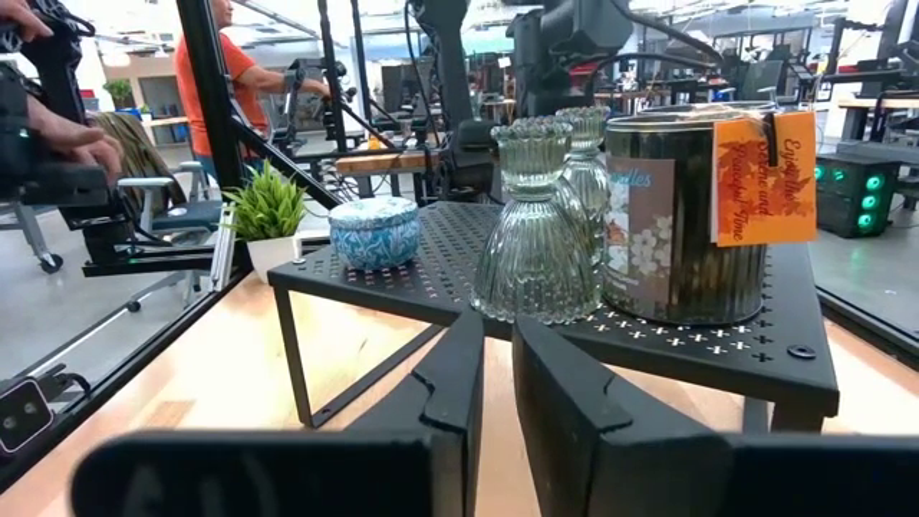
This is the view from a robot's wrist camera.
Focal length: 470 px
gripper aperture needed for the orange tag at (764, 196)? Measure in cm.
About 3.8 cm.
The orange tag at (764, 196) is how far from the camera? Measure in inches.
About 7.2 in.
